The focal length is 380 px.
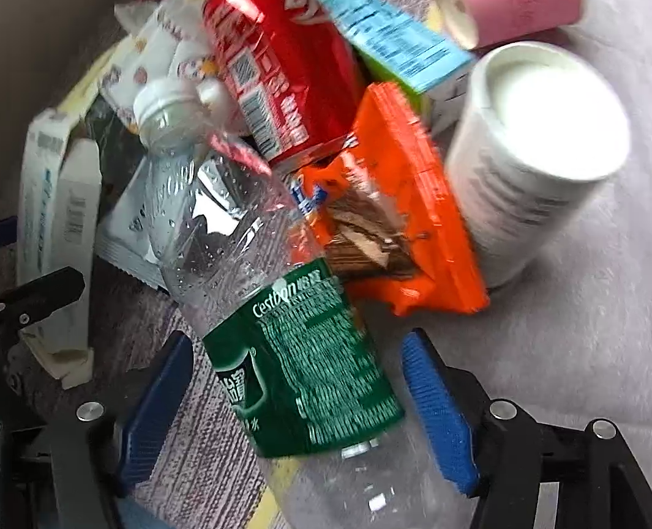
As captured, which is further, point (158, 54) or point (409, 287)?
point (158, 54)

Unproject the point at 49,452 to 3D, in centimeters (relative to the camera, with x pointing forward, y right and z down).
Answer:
(6.1, -6.2, 4.5)

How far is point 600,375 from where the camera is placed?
5.99 inches

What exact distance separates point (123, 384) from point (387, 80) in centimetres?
16.2

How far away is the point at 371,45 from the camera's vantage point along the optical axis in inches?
6.27

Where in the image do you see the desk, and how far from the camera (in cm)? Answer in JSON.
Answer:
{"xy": [580, 337], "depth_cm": 15.9}

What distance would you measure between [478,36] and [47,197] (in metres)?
0.251

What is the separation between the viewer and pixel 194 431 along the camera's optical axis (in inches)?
6.99

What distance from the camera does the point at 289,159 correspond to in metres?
0.151

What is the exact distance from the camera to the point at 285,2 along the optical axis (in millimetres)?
139

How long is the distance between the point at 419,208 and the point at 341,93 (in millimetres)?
68

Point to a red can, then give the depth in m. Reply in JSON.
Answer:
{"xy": [280, 55], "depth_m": 0.142}

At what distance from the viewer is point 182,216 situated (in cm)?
12.4

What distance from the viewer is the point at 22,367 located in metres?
0.201

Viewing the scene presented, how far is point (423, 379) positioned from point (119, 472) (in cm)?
8.3

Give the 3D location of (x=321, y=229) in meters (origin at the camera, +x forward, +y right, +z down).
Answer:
(0.143, -0.002, -0.014)

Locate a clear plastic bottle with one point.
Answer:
(299, 361)

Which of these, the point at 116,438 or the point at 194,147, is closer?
the point at 116,438

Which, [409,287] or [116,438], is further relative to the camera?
[409,287]

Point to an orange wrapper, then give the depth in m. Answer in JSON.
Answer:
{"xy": [403, 214], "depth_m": 0.120}

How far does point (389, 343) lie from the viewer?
17.5 cm
